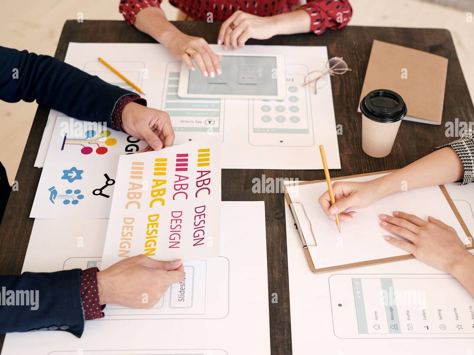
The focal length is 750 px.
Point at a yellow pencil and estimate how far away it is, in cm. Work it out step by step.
Location: (329, 185)
Edges: (320, 145), (340, 231)
Apparent span = √((340 − 320)² + (231 − 145)²) = 88 px
Physical span ≈ 16.3 cm
Depth = focal length × physical span / apparent span = 750 × 16.3 / 88 = 138.9 cm
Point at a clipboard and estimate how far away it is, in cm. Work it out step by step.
Location: (309, 230)
Edges: (294, 225), (469, 232)
Apparent span = √((469 − 294)² + (232 − 225)²) = 175 px
Physical span ≈ 32.4 cm
Depth = focal length × physical span / apparent span = 750 × 32.4 / 175 = 138.9 cm
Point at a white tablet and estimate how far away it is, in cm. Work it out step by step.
Location: (238, 78)
Edges: (179, 86), (284, 74)
Apparent span = √((284 − 179)² + (86 − 74)²) = 106 px
Physical span ≈ 23.1 cm
Depth = focal length × physical span / apparent span = 750 × 23.1 / 106 = 163.4 cm
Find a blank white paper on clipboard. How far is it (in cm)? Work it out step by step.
Location: (363, 224)
Edges: (297, 231), (454, 214)
Apparent span = √((454 − 297)² + (231 − 214)²) = 158 px
Physical span ≈ 29.5 cm
Depth = focal length × physical span / apparent span = 750 × 29.5 / 158 = 140.0 cm
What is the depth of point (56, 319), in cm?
126.7
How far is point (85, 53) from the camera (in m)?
1.683
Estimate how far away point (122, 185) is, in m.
1.425
